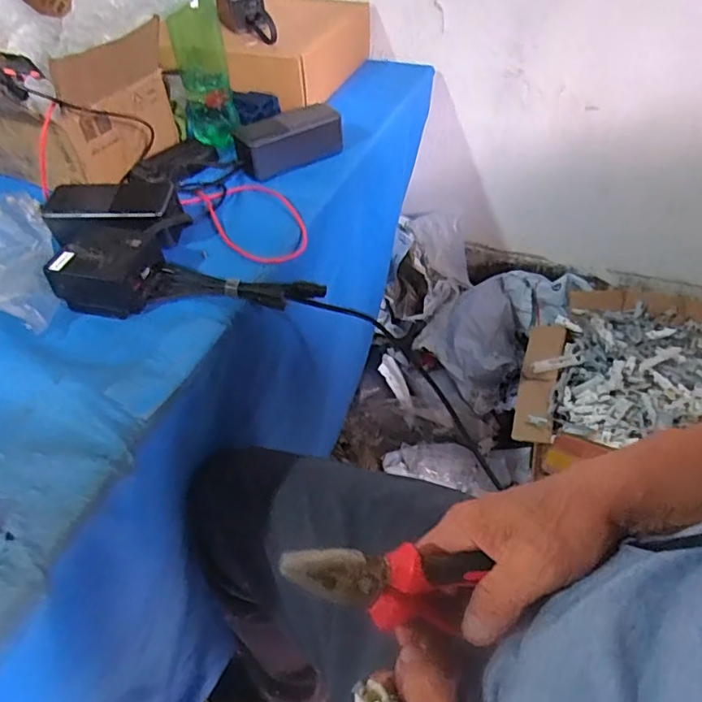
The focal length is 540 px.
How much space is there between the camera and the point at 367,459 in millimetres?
1112

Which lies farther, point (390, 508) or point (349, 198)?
point (349, 198)

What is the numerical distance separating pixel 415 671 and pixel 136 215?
1.530 ft

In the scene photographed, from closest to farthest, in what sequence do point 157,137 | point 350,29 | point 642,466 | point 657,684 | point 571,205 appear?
1. point 657,684
2. point 642,466
3. point 157,137
4. point 350,29
5. point 571,205

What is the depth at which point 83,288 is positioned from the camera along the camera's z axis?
1.589 feet

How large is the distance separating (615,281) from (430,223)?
0.37 meters

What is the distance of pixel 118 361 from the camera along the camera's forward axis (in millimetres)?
450

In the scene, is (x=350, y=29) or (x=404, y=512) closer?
(x=404, y=512)

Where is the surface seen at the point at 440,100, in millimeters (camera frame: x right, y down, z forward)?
(153, -428, 926)

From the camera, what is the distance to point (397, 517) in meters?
0.48

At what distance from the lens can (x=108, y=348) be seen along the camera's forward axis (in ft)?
1.52

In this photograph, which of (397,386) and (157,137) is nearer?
(157,137)

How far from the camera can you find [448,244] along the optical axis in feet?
3.43

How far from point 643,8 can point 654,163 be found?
9.22 inches

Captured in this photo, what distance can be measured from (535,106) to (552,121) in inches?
1.49

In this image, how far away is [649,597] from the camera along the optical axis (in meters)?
0.26

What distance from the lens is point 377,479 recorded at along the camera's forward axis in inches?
20.30

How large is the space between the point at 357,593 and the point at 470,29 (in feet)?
2.82

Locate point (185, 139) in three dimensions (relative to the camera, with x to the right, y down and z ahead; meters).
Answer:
(-0.221, -0.283, 0.726)

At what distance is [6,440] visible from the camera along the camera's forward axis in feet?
1.31

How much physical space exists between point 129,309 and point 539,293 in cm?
80.2

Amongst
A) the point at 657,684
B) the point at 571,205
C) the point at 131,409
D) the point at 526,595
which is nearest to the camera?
the point at 657,684

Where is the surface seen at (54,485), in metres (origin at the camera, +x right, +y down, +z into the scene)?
(-0.206, 0.093, 0.376)
